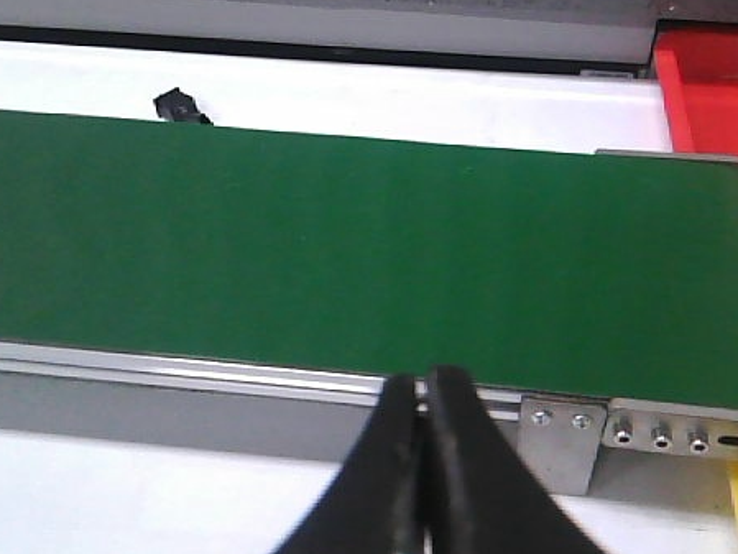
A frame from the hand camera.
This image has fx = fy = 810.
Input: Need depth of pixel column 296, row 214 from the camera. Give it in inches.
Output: Approximately 15.3 in
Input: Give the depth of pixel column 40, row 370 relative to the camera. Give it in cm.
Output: Approximately 35.2 cm
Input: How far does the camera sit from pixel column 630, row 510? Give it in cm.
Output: Approximately 35.7 cm
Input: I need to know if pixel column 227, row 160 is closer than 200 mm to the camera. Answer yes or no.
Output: No
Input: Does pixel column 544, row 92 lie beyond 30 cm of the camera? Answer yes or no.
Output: Yes
